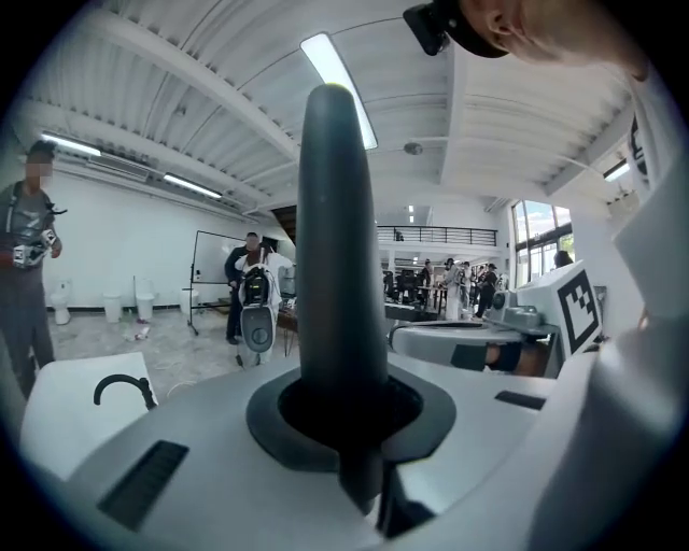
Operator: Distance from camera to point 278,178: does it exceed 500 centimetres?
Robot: Nope.
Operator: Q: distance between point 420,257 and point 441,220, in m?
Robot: 1.898 metres.
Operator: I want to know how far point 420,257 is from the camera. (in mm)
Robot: 6842 millimetres.
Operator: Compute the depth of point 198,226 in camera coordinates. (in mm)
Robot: 3108 millimetres.
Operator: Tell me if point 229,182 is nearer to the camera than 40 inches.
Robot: Nope.
